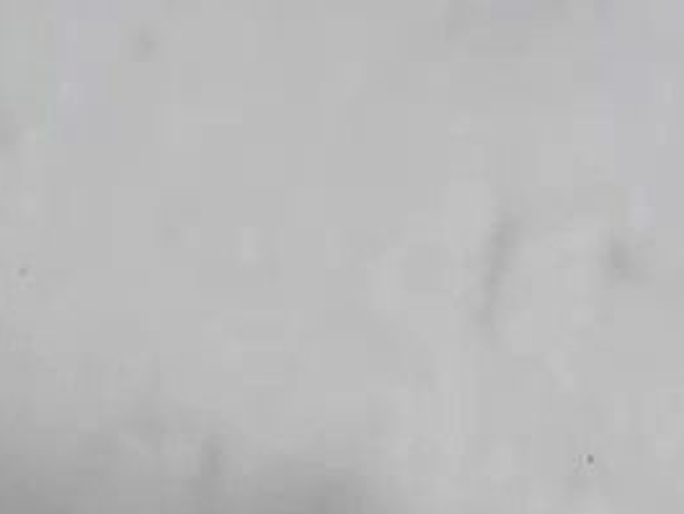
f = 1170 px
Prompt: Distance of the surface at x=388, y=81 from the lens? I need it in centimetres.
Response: 17.4 cm.

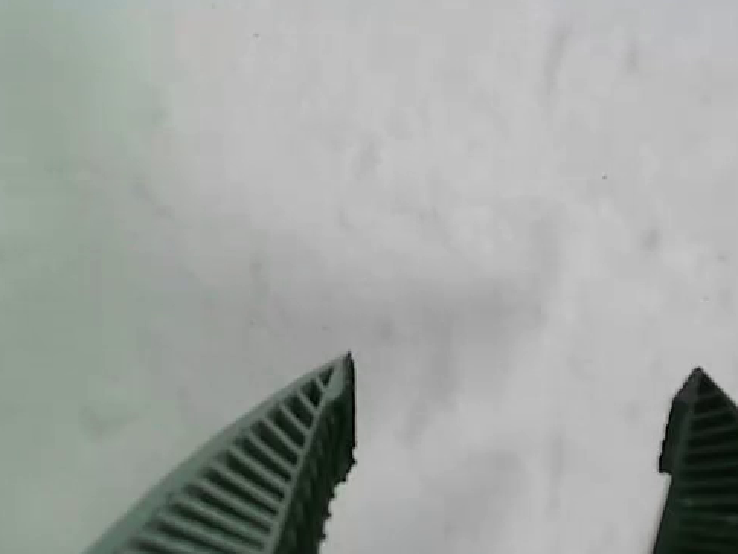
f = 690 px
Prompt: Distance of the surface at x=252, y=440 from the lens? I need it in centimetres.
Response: 10.4 cm.

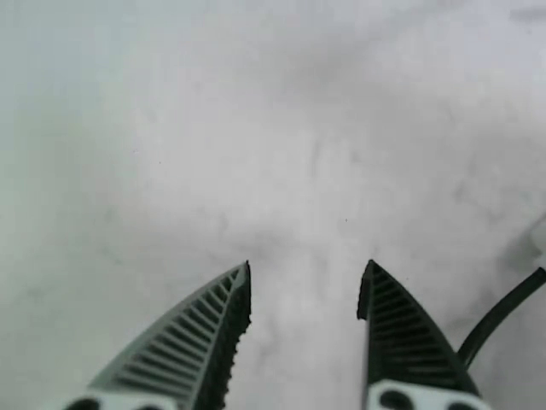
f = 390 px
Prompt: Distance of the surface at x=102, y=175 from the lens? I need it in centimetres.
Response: 17.5 cm.

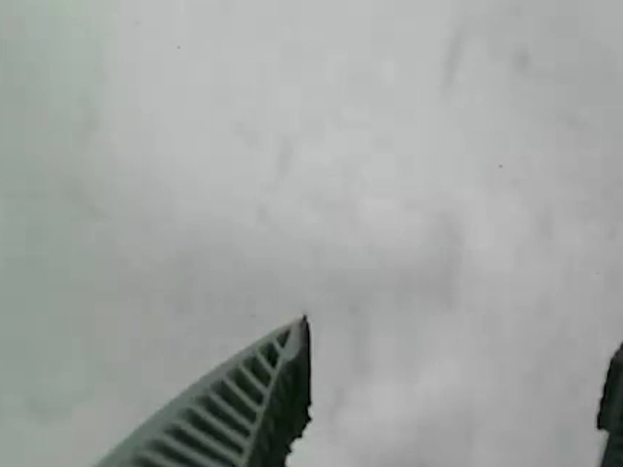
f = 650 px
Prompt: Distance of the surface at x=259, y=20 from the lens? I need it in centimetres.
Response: 16.2 cm.

